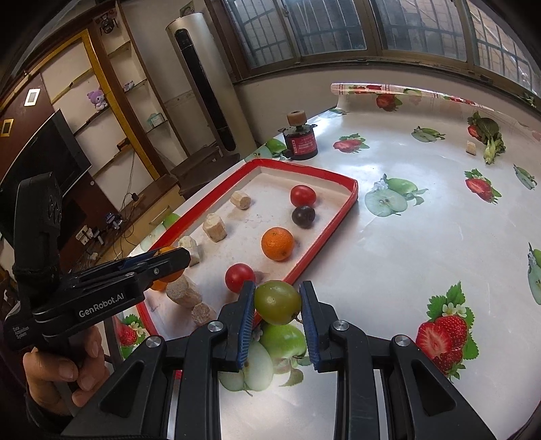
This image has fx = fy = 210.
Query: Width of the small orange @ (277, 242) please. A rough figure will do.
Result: The width across the small orange @ (277, 242) works out to 0.04 metres.
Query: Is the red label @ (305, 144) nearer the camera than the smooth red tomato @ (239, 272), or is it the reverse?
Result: From the camera's viewpoint, the closer of the red label @ (305, 144) and the smooth red tomato @ (239, 272) is the smooth red tomato.
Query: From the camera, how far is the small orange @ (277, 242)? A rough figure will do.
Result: Relative to the camera, the small orange @ (277, 242) sits at a depth of 0.22 metres.
